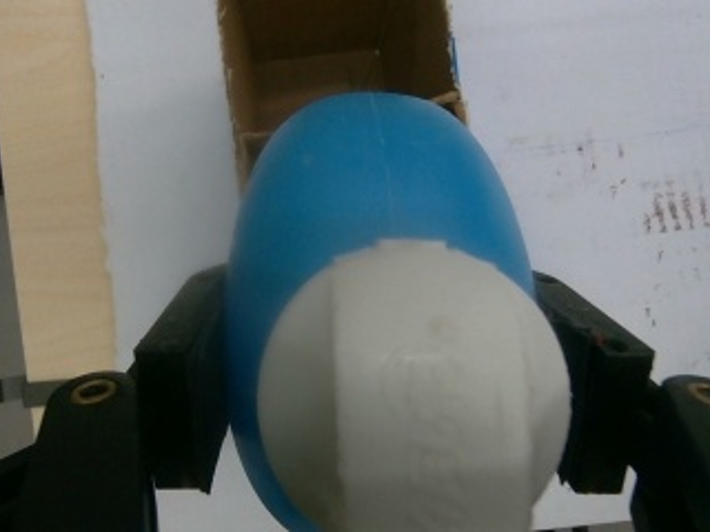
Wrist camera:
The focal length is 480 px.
Q: Distance between the spot at (189, 262) and the spot at (606, 120) please
(Unit: meters)
A: 0.340
Q: Distance between the spot at (98, 176) and the spot at (163, 91) please
(Unit: meters)
A: 0.084
Q: Distance between the spot at (167, 375) and the spot at (595, 158) please
(Unit: meters)
A: 0.392
Q: Would you say the spot at (34, 360) or the spot at (167, 375) is farther from the camera?
A: spot at (34, 360)
Q: How far off is the spot at (98, 176) from whoever took this picture (meters)?
A: 0.368
Q: What is the distance between the camera and the spot at (163, 91) (meters)?
A: 0.362
Q: Depth estimate for the spot at (606, 120), please. (Unit: meters)
A: 0.383
Q: What depth does the camera see the spot at (189, 262) at (meters)?
A: 0.365
